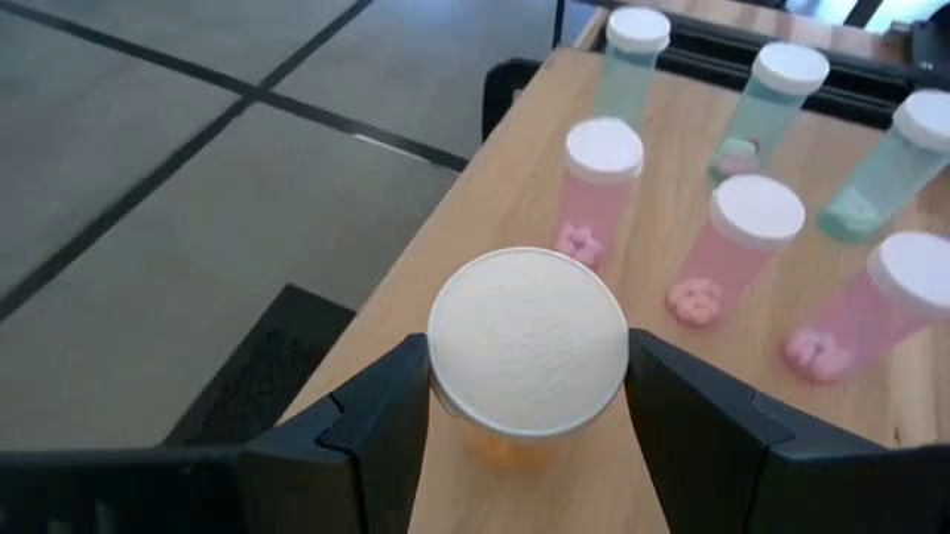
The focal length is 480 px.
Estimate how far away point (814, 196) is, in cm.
22.9
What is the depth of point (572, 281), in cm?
10.6
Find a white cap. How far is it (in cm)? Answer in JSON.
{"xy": [529, 341], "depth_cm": 9.8}
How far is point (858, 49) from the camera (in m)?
0.548
